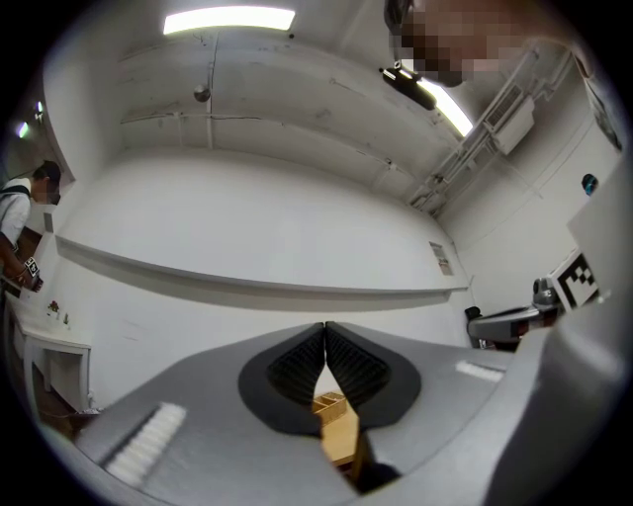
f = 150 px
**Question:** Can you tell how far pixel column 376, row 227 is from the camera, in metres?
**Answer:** 1.58

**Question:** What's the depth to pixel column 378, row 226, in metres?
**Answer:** 1.61

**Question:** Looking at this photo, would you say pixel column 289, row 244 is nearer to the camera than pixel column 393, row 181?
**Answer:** yes

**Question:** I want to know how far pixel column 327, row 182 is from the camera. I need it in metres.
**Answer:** 1.74

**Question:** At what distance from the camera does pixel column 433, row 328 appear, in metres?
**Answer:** 1.31

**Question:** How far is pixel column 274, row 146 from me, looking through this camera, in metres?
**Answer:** 1.56

